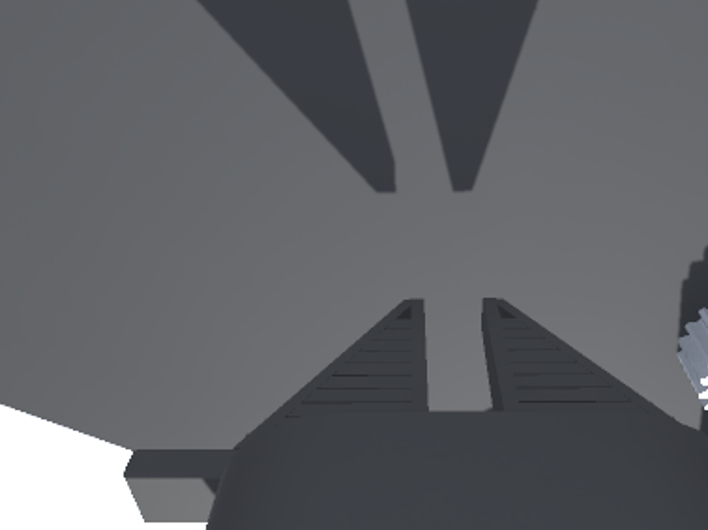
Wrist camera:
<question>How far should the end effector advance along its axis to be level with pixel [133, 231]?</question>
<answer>0.020 m.</answer>
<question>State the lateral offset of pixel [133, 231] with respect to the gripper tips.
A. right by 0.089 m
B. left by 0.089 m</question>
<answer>B. left by 0.089 m</answer>
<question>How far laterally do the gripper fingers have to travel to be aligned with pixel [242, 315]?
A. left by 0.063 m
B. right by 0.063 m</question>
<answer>A. left by 0.063 m</answer>
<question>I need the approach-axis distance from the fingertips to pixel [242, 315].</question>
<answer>0.020 m.</answer>
